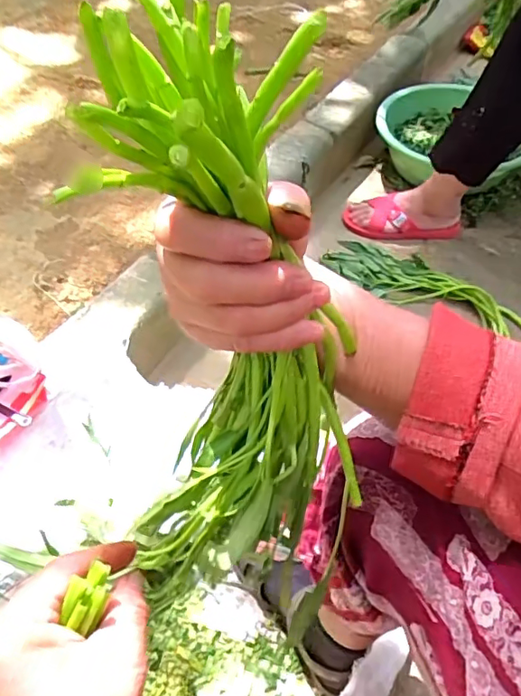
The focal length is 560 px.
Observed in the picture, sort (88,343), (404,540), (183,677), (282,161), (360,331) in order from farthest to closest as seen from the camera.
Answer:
(282,161)
(88,343)
(183,677)
(404,540)
(360,331)

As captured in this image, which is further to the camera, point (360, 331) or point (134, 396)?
point (134, 396)

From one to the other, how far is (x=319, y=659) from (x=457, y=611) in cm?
34.4

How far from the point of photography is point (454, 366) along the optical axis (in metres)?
0.305

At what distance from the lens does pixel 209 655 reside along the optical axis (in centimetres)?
67.4

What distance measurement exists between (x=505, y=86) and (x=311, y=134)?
0.416 m

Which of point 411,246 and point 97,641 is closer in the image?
point 97,641

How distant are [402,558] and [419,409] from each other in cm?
10.8

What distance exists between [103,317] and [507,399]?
0.668m

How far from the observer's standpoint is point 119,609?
248 millimetres

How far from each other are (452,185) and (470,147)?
13.0cm

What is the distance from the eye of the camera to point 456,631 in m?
0.332

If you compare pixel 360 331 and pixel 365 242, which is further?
pixel 365 242

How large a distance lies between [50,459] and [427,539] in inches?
21.68

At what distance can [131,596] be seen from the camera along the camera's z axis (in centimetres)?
26.0

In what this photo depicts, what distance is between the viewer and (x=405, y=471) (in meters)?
0.317

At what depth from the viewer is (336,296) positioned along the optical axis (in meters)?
0.312

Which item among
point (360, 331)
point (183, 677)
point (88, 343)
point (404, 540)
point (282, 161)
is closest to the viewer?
point (360, 331)

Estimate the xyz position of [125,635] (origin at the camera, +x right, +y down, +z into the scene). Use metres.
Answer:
(-0.057, 0.121, 0.236)

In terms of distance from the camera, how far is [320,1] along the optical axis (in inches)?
79.31

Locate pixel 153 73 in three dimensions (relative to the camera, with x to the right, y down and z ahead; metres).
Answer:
(-0.037, -0.096, 0.192)

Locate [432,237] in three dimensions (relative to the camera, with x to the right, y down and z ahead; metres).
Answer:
(0.368, -0.236, 1.194)

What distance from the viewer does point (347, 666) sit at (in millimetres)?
602
